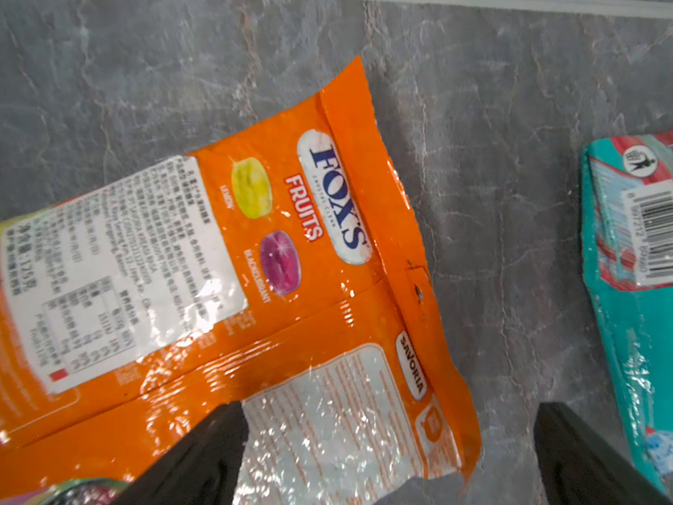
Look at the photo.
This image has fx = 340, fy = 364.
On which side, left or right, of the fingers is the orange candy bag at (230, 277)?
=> Left.
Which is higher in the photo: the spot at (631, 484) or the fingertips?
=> The fingertips.
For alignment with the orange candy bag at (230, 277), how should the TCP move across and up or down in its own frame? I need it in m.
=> Left by 0.045 meters, then up by 0.033 meters.
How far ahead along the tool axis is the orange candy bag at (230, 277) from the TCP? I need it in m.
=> 0.021 meters.
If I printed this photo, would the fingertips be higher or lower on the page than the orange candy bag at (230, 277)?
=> Lower.
